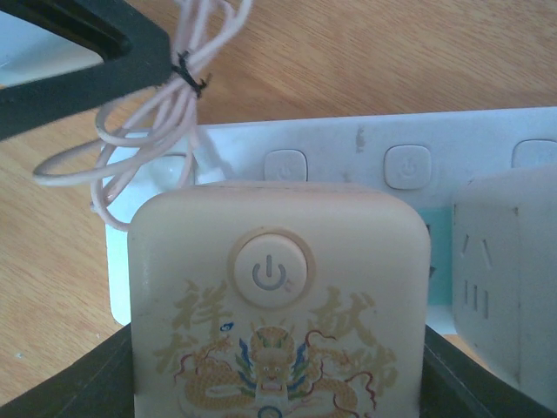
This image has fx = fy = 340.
From where this photo was taken, how far away is the cream cube socket seen at 278,296? Answer in centimeters. Use a full sentence.
Answer:
The camera depth at the cream cube socket seen at 278,296 is 6.4 centimeters.
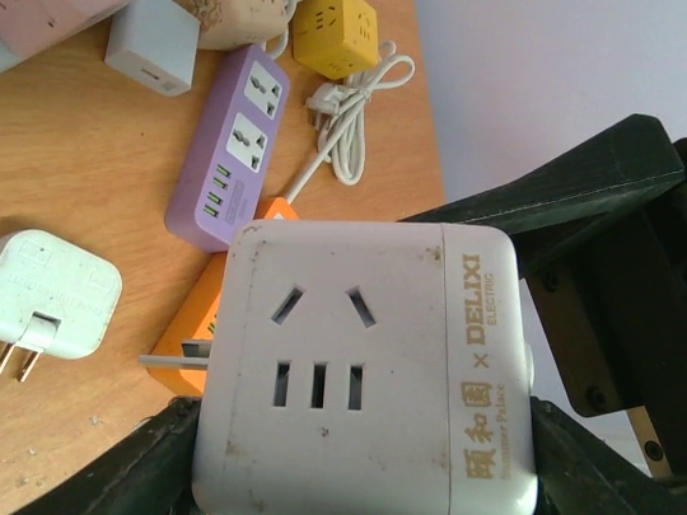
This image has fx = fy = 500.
From where this photo was taken, how far away is point 522,48? Answer in centimeters. Use a full sentence.
Answer:
The camera depth at point 522,48 is 68.4 centimeters.
